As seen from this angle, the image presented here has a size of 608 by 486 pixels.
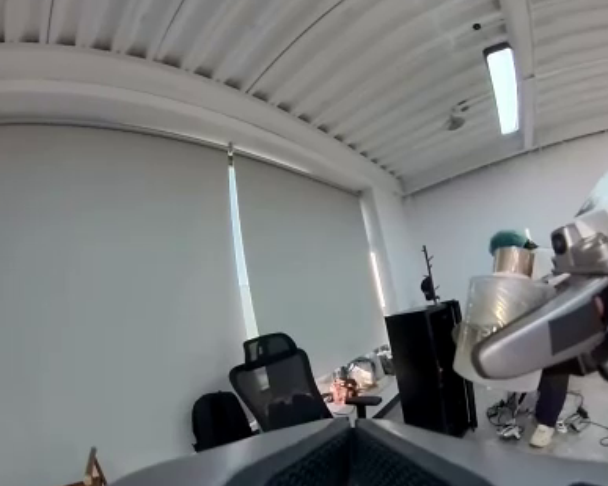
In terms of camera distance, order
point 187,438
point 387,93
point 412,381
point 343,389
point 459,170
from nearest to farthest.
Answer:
point 187,438
point 412,381
point 343,389
point 387,93
point 459,170

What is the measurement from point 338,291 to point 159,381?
177.6cm

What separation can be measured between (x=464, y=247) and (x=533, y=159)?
5.827ft

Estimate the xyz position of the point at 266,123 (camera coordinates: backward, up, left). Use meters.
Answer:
(-2.126, 1.062, 0.351)

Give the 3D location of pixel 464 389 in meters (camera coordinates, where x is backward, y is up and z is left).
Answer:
(-1.349, -1.119, -1.250)

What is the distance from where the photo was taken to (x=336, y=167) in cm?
277.8

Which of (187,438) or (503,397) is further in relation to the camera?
(503,397)

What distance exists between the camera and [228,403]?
3.971 ft

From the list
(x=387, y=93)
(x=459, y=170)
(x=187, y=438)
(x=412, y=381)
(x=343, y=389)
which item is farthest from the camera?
(x=459, y=170)

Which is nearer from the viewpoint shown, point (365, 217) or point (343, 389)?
point (343, 389)

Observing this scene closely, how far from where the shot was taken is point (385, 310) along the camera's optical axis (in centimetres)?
288.9

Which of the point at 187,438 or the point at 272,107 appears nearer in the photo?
the point at 187,438

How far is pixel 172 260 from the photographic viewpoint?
1.50 m

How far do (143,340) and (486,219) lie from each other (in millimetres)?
4195

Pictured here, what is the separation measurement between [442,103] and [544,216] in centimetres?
219.4

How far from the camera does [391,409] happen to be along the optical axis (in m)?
1.95

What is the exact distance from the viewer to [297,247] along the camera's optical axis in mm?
2255

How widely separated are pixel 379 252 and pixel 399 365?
179.1cm

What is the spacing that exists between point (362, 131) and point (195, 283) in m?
2.35

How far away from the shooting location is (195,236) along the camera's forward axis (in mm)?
1670

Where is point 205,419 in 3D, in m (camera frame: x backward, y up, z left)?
(-1.097, -0.951, 0.614)

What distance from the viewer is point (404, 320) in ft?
4.86

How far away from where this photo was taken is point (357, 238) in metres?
2.99
